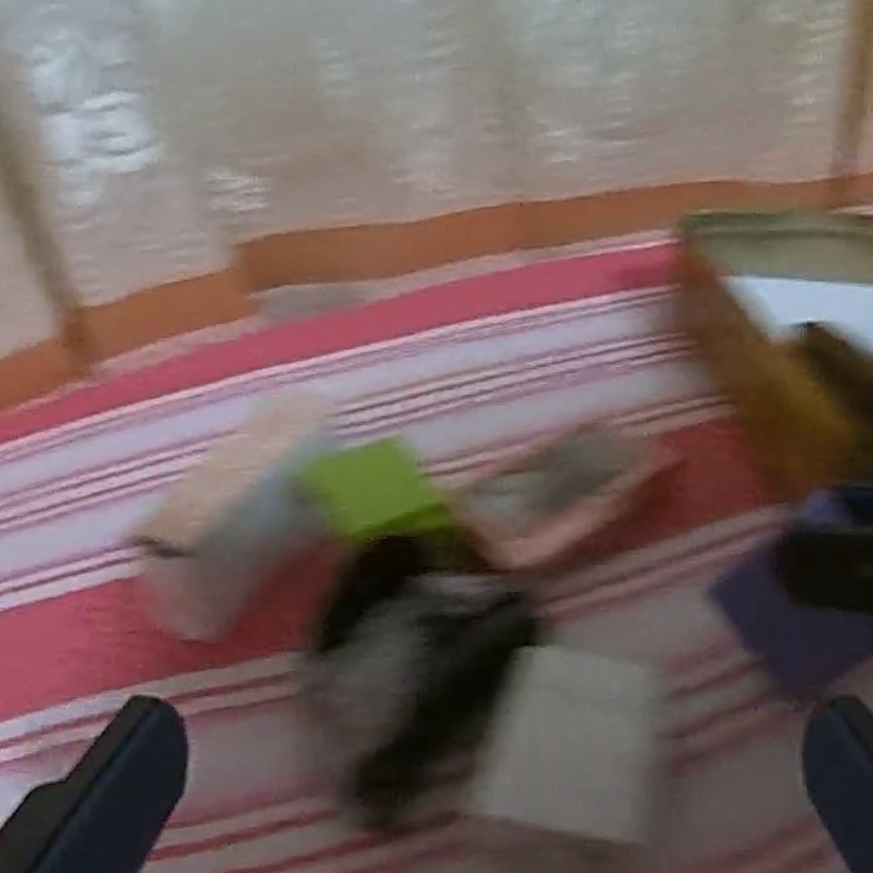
Is the white block at pixel <571, 751> less than 2 centimetres wide from edge to edge? Answer in JSON.
=> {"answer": false}
Horizontal centring check: should the white block at pixel <571, 751> move left or right, with the camera held still? Answer in JSON.
=> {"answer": "left"}
